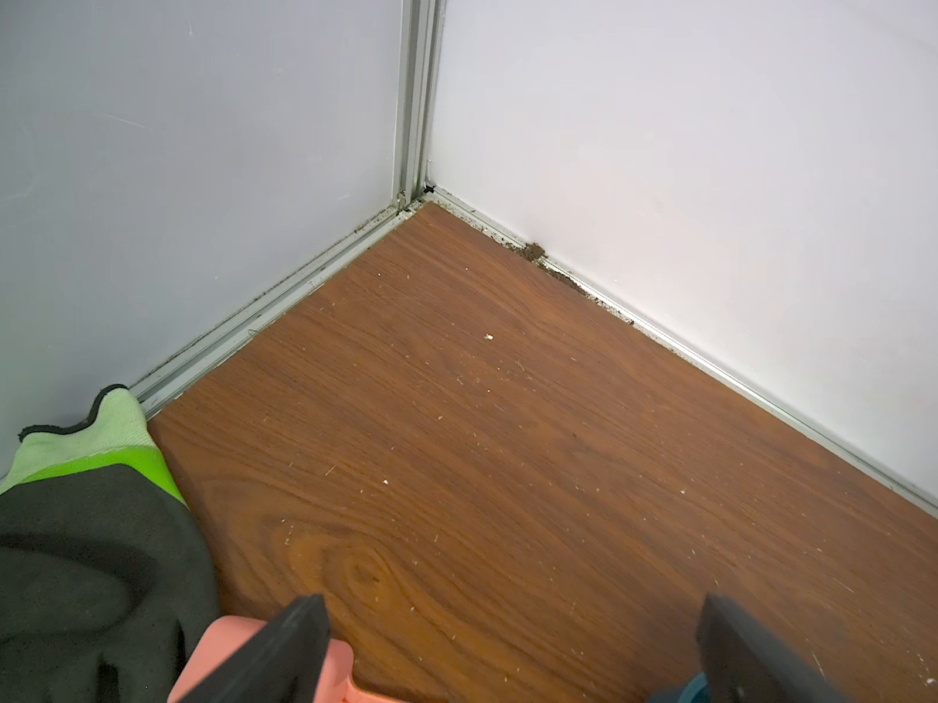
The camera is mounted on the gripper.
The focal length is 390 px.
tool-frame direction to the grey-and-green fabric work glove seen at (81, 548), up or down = down
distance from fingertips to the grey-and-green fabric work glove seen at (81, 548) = 28 centimeters
